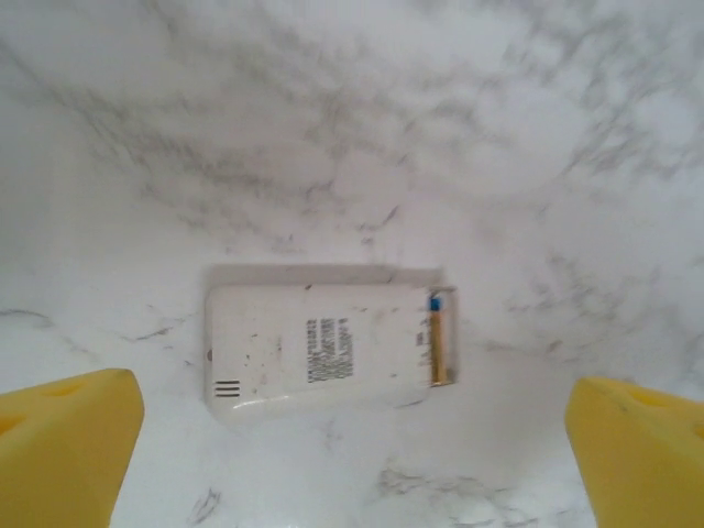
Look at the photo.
dist point [411, 253] to point [557, 30] (centimetres) = 22
distance from camera to point [202, 235] (centimetres) = 18
camera range to point [564, 213] (centimetres) = 30
point [253, 190] / point [202, 235] distance (centimetres) = 3
